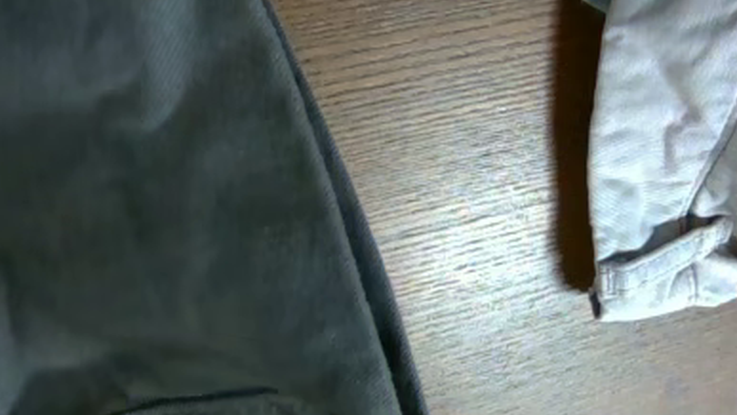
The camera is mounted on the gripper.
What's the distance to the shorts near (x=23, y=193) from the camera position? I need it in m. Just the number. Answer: 0.140
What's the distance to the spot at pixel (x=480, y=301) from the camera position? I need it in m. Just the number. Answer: 0.196
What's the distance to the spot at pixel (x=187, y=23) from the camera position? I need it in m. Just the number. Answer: 0.132
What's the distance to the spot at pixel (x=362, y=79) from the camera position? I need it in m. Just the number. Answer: 0.155
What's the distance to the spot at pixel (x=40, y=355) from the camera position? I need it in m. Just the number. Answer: 0.152
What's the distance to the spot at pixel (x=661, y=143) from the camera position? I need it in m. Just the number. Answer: 0.170
